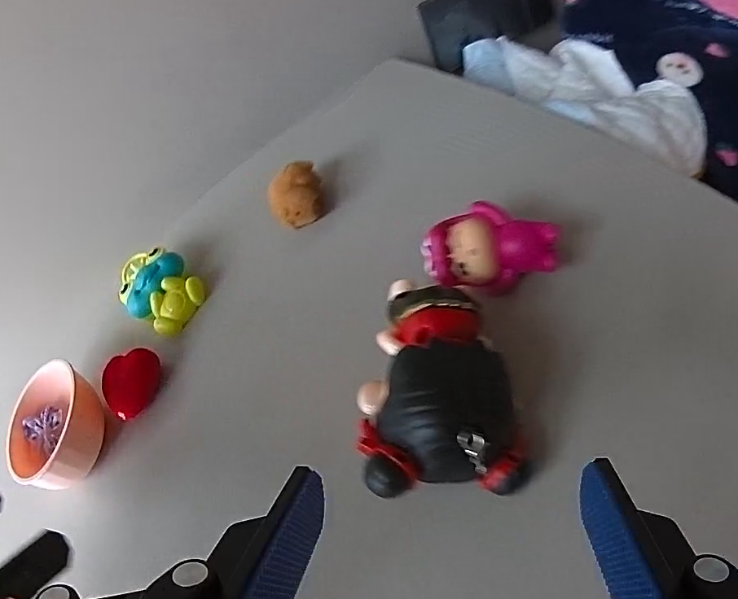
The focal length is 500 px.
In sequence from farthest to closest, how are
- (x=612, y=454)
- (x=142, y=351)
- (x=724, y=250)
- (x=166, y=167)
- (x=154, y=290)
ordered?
1. (x=166, y=167)
2. (x=154, y=290)
3. (x=142, y=351)
4. (x=724, y=250)
5. (x=612, y=454)

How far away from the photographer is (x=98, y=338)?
373mm

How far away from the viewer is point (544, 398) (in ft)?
0.68

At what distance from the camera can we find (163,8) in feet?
1.03

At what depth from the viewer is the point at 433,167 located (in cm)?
32.4

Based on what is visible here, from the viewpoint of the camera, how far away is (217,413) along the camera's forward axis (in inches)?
10.91

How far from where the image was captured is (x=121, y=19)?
302 millimetres

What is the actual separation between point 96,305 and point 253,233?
6.86 inches

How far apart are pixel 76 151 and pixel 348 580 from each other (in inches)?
14.14

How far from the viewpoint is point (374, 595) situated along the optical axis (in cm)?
18.8

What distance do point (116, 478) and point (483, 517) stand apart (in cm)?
23.5

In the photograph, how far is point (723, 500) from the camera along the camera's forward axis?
0.495 feet

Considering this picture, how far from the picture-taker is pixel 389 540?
199 mm

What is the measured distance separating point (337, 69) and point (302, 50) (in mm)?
42

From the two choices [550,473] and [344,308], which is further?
[344,308]

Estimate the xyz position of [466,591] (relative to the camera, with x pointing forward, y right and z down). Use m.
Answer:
(0.175, 0.036, 0.118)

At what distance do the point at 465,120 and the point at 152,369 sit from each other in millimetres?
273

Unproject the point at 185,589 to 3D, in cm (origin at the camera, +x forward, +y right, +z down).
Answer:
(6.9, -3.3, 4.6)

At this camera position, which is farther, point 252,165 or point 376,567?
point 252,165

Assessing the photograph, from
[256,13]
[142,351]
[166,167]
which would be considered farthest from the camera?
[166,167]

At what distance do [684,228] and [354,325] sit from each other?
188 mm

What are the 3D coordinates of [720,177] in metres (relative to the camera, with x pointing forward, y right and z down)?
(0.348, 0.298, -0.116)

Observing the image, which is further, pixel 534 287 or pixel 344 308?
pixel 344 308
